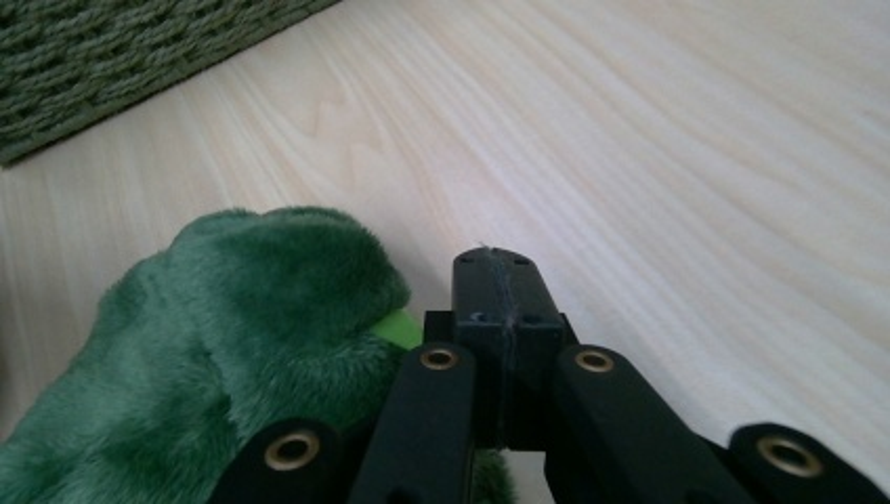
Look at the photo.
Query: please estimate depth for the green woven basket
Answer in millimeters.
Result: From the viewpoint of this photo, the green woven basket is 226 millimeters away.
